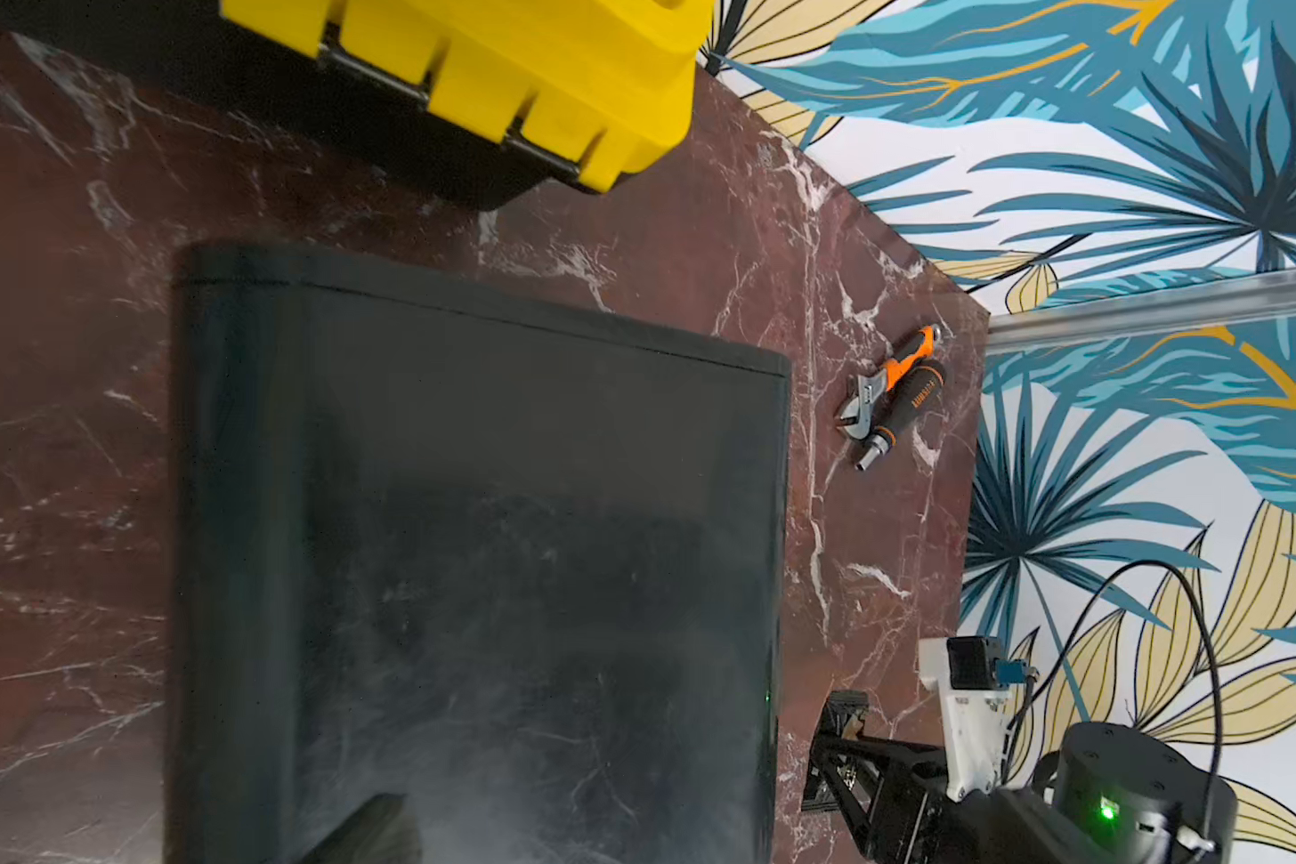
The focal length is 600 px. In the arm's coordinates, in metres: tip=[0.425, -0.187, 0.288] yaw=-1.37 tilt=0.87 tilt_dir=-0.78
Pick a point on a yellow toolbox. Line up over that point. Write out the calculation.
Yellow toolbox: at (544, 44)
Going straight down, the gripper lands at: (472, 680)
Gap right in the picture ~ 0.034 m
Gap up in the picture ~ 0.175 m
Picture right, in the arm's axes = (cos(yaw), sin(yaw)) = (cos(-1.37), sin(-1.37)) = (0.199, -0.980)
Picture up, in the arm's axes = (-sin(yaw), cos(yaw)) = (0.980, 0.199)
Move = gap right * picture right + gap up * picture up = 0.034 * (0.199, -0.980) + 0.175 * (0.980, 0.199) = (0.178, 0.002) m
New position = tip + move = (0.425, -0.187) + (0.178, 0.002) = (0.603, -0.185) m
Length of the move = sqrt(0.178**2 + 0.002**2) = 0.178 m
Already lined up (within 0.02 m)? 0.178 >= 0.02, so no
